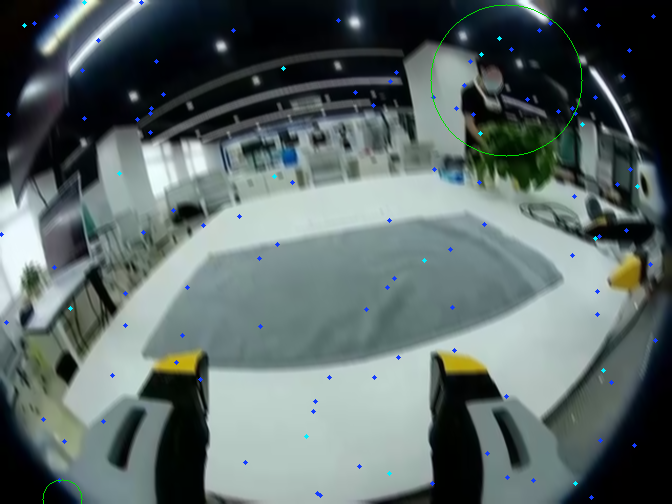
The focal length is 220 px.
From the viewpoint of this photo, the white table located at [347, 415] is 6.4 inches away.
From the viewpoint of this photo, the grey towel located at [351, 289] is 12.9 inches away.
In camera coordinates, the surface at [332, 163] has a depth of 103.6 inches.
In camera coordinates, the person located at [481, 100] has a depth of 39.8 inches.
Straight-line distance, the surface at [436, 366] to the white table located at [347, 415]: 4.7 inches.
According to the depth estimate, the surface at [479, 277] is 11.4 inches from the camera.
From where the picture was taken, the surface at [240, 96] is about 154.5 inches away.
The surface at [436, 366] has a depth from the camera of 3.5 inches.
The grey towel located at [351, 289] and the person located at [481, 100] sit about 68.2 inches from each other.
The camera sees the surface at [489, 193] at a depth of 26.2 inches.
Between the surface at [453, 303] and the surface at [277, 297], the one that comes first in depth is the surface at [453, 303].
